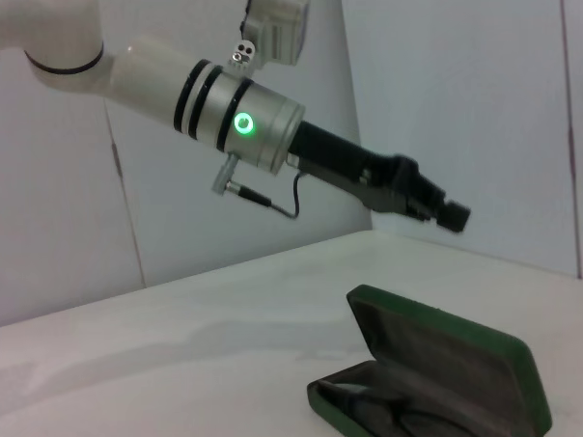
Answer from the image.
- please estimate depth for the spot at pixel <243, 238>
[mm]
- approx. 879 millimetres
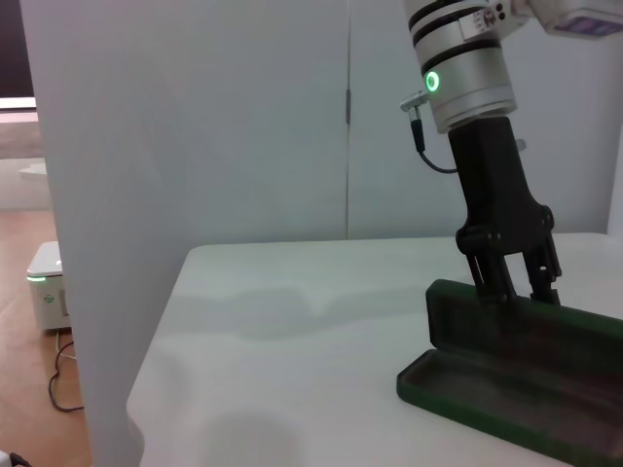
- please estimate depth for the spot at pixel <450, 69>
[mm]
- approx. 399 millimetres
